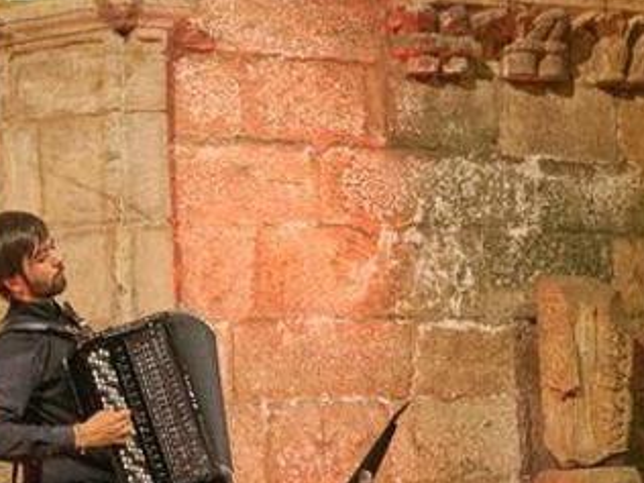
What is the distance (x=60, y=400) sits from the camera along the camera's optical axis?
4.07 m

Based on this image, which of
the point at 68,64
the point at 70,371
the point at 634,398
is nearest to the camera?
the point at 70,371

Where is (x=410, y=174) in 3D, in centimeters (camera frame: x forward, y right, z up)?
(661, 36, 27)

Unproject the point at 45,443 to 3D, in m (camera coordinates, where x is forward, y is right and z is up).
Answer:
(3.84, -0.67, -0.49)

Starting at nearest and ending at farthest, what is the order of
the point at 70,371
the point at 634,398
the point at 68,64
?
1. the point at 70,371
2. the point at 68,64
3. the point at 634,398

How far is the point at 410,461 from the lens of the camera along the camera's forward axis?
6.47 m

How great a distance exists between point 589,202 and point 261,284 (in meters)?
1.67

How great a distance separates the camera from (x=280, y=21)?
638cm

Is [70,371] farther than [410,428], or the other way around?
[410,428]

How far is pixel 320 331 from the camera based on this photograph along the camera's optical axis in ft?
20.7

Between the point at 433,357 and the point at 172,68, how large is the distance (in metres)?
1.60

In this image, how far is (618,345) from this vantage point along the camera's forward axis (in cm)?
644

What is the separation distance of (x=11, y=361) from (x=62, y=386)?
17 cm

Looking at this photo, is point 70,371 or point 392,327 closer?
point 70,371

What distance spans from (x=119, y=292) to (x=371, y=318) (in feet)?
3.64

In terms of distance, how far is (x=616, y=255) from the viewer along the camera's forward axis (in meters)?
7.15

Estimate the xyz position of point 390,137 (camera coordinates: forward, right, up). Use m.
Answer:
(6.57, 0.27, 0.42)

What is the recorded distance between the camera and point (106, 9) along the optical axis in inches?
228

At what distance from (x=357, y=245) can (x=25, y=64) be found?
1.50 metres

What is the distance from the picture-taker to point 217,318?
6098 mm

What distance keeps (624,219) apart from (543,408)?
3.36ft

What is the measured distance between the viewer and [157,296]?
19.2ft

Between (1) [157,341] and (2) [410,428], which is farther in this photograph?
(2) [410,428]
